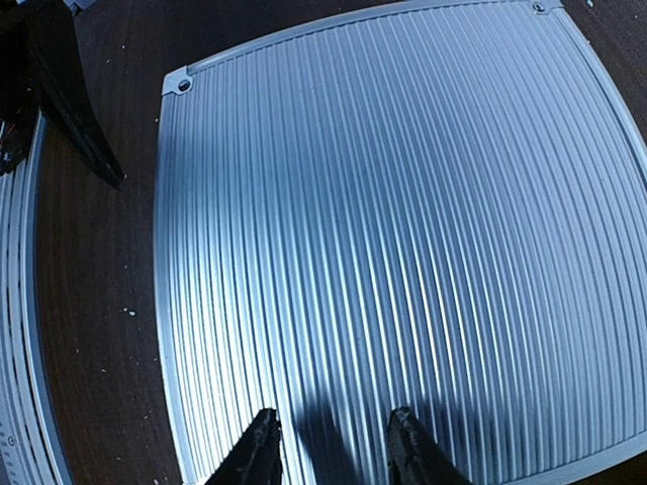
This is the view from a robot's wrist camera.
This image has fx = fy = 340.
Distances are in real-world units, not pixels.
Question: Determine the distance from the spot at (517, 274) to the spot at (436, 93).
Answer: Around 0.069 m

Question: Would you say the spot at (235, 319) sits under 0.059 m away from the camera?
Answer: No

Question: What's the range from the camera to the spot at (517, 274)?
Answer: Around 0.093 m

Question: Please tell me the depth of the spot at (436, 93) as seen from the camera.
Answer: Around 0.113 m

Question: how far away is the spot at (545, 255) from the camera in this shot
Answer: Around 0.092 m

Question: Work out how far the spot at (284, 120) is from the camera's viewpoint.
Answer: Around 0.123 m

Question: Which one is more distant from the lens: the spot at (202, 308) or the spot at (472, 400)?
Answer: The spot at (202, 308)

